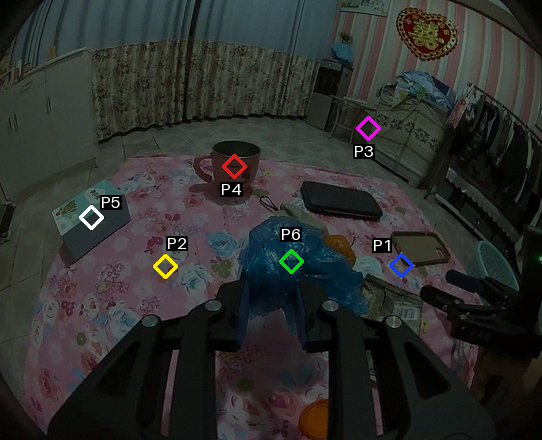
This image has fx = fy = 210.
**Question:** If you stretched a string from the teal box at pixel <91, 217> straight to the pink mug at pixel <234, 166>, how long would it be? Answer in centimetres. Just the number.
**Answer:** 21.3

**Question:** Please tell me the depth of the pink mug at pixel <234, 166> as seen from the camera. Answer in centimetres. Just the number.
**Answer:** 29.9

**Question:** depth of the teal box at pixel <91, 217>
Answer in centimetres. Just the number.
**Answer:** 18.7

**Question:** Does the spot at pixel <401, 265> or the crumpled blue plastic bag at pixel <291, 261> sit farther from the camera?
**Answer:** spot at pixel <401, 265>

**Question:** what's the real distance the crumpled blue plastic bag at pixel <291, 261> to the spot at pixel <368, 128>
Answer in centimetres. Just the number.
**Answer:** 271.1

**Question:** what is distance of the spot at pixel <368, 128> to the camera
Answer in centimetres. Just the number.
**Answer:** 226.1

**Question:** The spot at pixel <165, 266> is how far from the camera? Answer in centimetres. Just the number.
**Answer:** 21.2

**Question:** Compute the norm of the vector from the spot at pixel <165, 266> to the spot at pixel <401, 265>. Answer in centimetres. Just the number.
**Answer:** 33.2

